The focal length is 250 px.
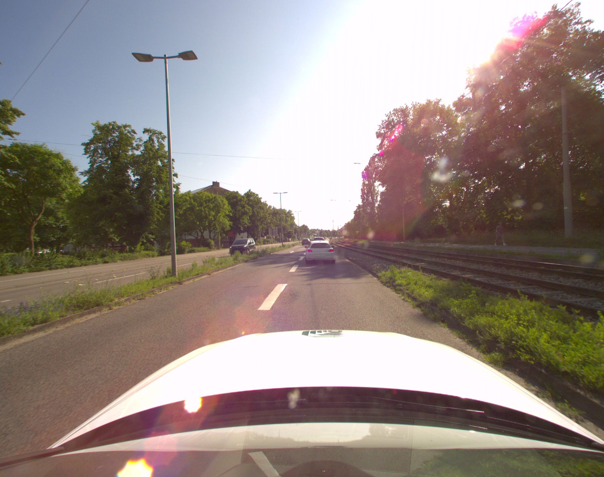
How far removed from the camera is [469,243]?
2148 centimetres

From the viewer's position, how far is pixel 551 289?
5.81 meters

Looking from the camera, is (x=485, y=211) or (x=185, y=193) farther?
(x=185, y=193)

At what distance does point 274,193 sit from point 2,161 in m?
27.7

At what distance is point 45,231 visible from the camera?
47.4 m

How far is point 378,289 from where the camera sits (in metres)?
6.96

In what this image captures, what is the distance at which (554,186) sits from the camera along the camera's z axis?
22253mm

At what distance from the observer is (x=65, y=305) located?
17.6 feet

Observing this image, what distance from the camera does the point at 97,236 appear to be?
38400 millimetres

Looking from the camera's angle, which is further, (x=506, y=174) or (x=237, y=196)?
(x=237, y=196)

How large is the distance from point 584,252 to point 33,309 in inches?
736

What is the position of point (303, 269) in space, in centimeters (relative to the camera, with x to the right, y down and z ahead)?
(9, 154, 1240)

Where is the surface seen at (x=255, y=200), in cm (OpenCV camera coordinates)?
(-1147, -939, 6374)

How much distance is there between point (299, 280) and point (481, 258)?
32.8 feet

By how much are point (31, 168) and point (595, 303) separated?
24700mm

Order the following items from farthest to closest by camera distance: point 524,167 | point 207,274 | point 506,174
point 524,167 → point 506,174 → point 207,274

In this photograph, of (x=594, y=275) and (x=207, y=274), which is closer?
(x=594, y=275)

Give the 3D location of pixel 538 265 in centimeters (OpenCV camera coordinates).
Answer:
(929, 105, 915)

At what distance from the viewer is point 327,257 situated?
13922 millimetres

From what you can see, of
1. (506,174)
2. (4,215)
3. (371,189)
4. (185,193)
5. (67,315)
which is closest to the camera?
(67,315)

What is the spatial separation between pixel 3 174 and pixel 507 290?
22891mm

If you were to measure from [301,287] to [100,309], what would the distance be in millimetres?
4812

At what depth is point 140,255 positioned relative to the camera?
26.7 m
